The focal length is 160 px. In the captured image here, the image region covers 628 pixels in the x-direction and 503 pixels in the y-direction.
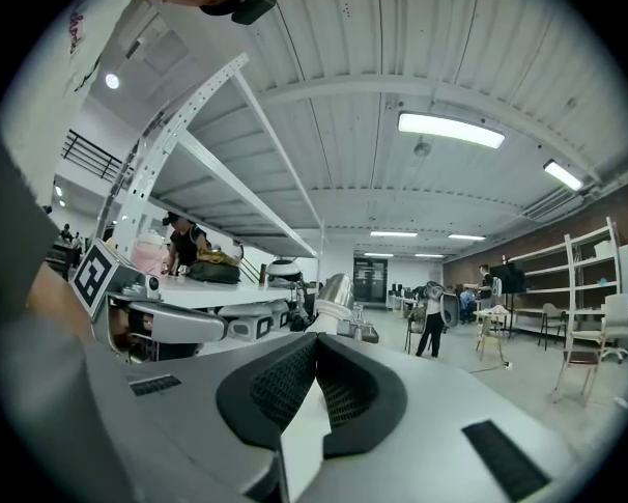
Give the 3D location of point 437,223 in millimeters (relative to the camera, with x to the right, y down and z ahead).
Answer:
(3313, -760, 3488)

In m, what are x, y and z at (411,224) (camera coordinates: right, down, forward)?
(2.693, -0.750, 3.842)

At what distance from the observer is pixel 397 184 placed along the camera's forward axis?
7.897 ft

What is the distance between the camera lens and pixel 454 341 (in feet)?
7.321

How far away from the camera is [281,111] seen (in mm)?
1398

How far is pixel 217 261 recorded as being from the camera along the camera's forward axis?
84.4cm

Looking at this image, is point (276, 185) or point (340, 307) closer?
point (340, 307)

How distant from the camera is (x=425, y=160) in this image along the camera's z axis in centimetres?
174.7

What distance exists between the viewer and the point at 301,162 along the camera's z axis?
2232 mm

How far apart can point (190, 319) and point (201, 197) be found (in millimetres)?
756

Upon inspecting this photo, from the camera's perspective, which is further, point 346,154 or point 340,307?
point 346,154

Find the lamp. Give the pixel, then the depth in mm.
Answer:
[335,292], 215 mm

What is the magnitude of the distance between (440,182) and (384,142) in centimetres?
134.0

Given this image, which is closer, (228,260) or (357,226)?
(228,260)

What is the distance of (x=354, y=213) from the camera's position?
144.53 inches

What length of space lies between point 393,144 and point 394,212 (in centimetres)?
197.3

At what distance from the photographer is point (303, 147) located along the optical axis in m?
1.932

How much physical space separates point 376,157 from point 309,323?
2.280 metres
